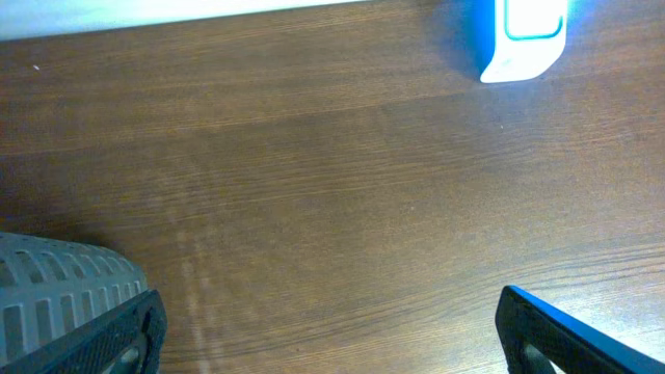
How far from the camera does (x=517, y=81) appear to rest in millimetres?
458

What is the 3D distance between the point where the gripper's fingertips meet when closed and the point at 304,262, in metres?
0.31

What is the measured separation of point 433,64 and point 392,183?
0.17 m

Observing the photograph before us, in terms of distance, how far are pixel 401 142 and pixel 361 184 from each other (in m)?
0.08

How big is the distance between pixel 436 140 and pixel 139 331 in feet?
1.35

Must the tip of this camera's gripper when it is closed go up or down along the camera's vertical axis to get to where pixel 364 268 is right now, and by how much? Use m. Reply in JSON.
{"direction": "down", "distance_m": 0.063}

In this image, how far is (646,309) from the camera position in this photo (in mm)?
423

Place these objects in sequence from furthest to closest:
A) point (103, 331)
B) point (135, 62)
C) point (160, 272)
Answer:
point (135, 62)
point (160, 272)
point (103, 331)

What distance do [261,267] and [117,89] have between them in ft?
0.94

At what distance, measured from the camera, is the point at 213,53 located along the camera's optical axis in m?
0.43

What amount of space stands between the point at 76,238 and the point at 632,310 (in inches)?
26.92

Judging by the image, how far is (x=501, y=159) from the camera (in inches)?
17.32

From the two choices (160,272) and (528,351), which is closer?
(528,351)

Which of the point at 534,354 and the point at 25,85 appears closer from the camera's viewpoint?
the point at 534,354

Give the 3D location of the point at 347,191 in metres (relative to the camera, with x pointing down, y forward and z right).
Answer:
(0.005, 0.419, 0.016)

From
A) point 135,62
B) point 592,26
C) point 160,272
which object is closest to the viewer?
point 160,272

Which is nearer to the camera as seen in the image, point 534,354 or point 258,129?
point 534,354

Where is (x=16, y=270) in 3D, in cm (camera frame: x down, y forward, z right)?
(5.2, 20.8, -19.9)

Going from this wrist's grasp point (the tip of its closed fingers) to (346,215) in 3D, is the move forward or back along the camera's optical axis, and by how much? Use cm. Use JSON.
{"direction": "forward", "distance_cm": 32.0}

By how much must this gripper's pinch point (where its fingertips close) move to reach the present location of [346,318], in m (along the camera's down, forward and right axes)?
(0.120, 0.301, 0.015)

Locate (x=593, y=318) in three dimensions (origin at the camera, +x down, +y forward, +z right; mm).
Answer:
(163, 417, 324)

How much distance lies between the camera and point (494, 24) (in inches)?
15.67

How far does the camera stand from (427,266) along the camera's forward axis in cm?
41.2

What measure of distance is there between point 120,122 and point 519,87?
521mm

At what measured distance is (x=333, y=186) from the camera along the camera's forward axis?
41.9 centimetres

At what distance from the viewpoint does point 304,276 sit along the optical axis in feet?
1.31

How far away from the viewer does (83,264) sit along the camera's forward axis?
0.920 ft
